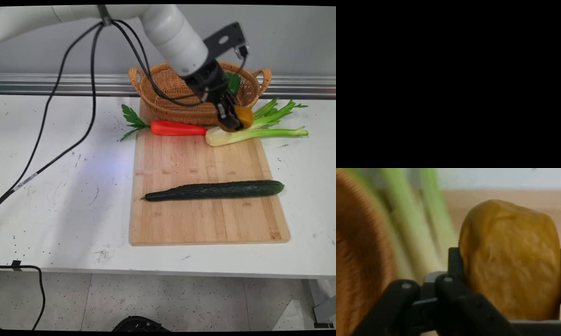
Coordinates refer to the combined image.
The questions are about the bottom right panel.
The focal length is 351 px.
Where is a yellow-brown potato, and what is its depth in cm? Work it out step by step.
Position in the image: (511, 257)
Endpoints: (462, 259), (560, 259)
Span in the image = 560 − 462 = 98 px
Real span ≈ 4.2 cm
Distance from the camera = focal length × real span / span in the image = 351 × 4.2 / 98 = 15.0 cm
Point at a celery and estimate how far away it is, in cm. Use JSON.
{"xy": [401, 202], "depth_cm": 31.3}
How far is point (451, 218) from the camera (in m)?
0.336
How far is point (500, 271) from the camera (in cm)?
14.6
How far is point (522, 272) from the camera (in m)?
0.145
